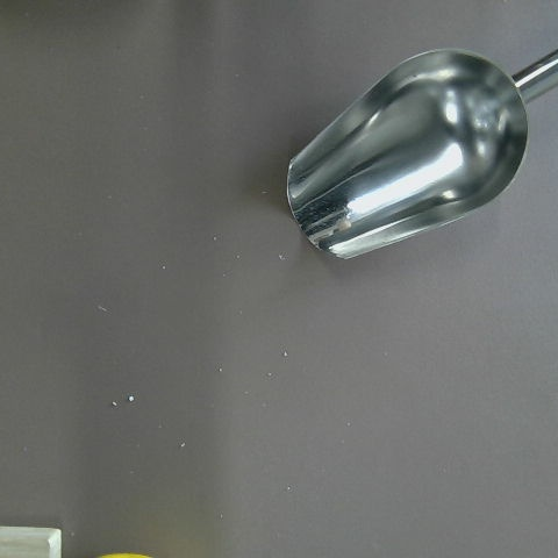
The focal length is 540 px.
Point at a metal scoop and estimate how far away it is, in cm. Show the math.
Location: (412, 151)
Endpoints: (428, 51), (520, 162)
Size in the image = sqrt((520 - 428)^2 + (162 - 51)^2) = 144 px
Physical size ≈ 8.4 cm
Depth = focal length * physical size / size in the image = 540 * 8.4 / 144 = 31.5 cm
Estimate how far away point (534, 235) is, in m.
0.354
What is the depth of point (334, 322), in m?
0.349
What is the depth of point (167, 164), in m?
0.345
